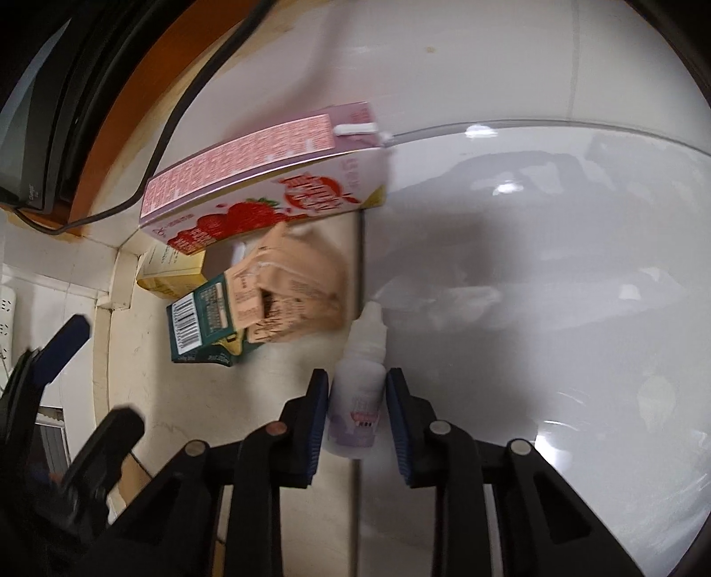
Q1. Could you estimate how far the small white dropper bottle located at x=358, y=400 is from the camera? Answer in a sentence.
A1. The z-distance from the camera to the small white dropper bottle located at x=358, y=400 is 0.110 metres.

Q2. Depth reading at point x=153, y=276? Tell me briefly.
A2. From the lens, point x=153, y=276 is about 0.182 metres away.

Q3. How far is point x=394, y=340 from where the picture was taken? Answer in a sentence.
A3. By my estimate, point x=394, y=340 is 0.133 metres from the camera.

